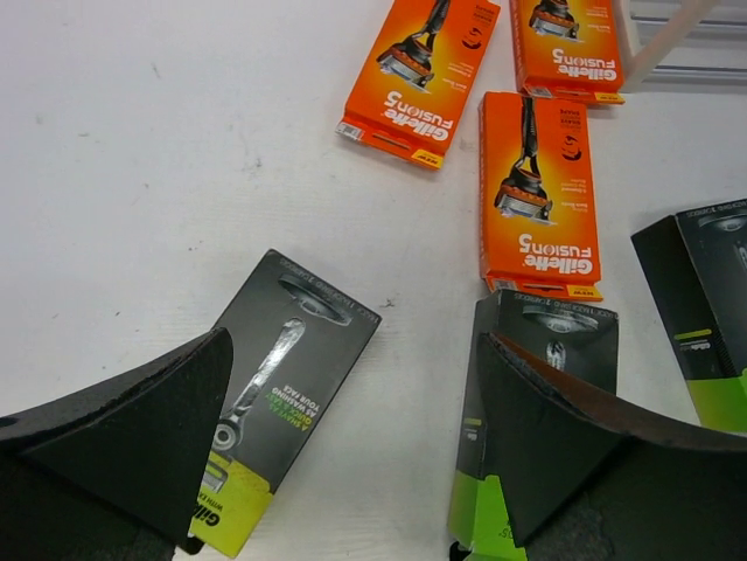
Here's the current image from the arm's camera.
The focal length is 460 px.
<question>Would moving the gripper right in the camera's view bring it closer to the orange razor pack at <566, 55>?</question>
<answer>yes</answer>
<question>To look directly at the orange razor pack at <566, 55>, should a person facing the camera head-on turn left or right?</question>
<answer>left</answer>
<question>If rows were numbered upward starting from the bottom edge, which of the black-and-lime pack at <299, 333> or the orange razor pack at <566, 55> would be in a lower-numbered row?</question>
<answer>the black-and-lime pack</answer>
